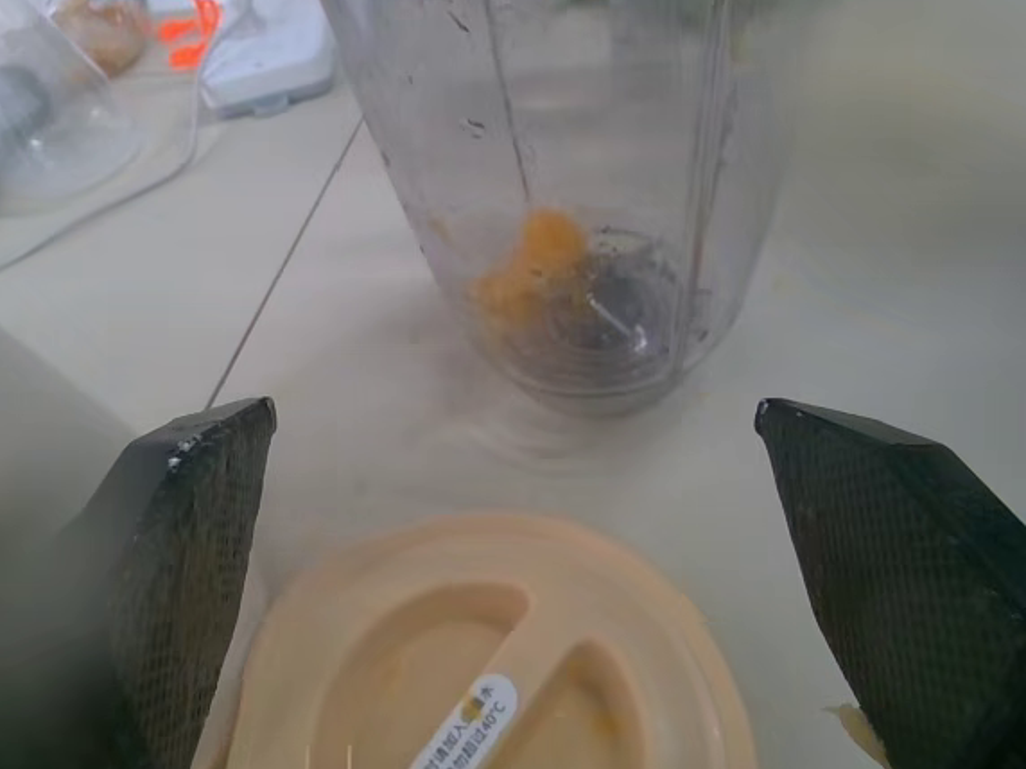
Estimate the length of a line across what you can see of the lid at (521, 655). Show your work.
Real size ~ 12.2 cm
Edge pixels: (252, 655), (720, 655)
Size in pixels = 720 - 252 = 468 px
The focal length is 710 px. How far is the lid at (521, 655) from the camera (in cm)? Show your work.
Depth = focal length * real size / size in pixels = 710 * 12.2 / 468 = 18.5 cm
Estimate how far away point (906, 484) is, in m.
0.068
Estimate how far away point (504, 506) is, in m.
0.231
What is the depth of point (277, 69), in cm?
44.7
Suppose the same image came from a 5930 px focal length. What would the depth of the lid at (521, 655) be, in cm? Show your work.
Depth = focal length * real size / size in pixels = 5930 * 12.2 / 468 = 154.6 cm
